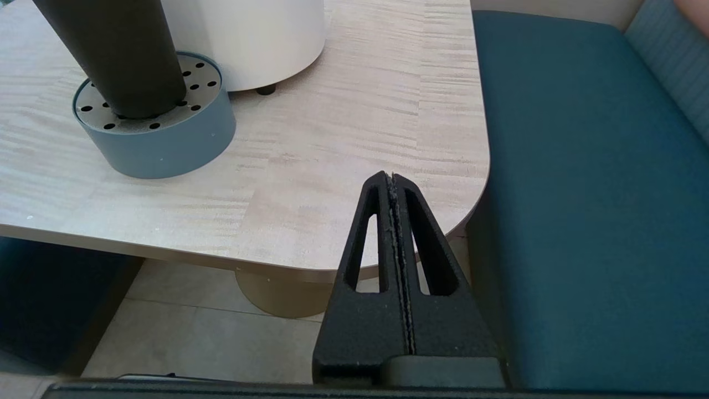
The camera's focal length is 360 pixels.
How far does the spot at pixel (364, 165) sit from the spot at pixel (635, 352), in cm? That's roughly 51.5 centimeters.
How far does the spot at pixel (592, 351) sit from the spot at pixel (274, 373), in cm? That's roughly 70.9 centimeters.
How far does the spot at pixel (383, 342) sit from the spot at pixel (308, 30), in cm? That's roughly 36.3 centimeters.
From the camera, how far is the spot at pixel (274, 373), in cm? I'd estimate 90.6 centimeters.
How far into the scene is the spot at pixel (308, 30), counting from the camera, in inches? Around 14.5 inches.
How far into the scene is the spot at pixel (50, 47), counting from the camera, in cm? Close to 44.0 centimeters.
